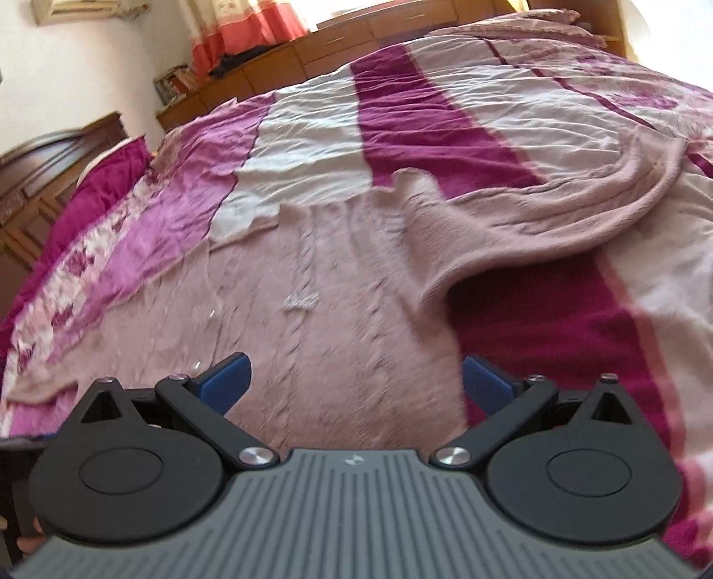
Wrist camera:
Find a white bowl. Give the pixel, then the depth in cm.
Not in frame

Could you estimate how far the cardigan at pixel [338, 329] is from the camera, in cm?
Around 23.8cm

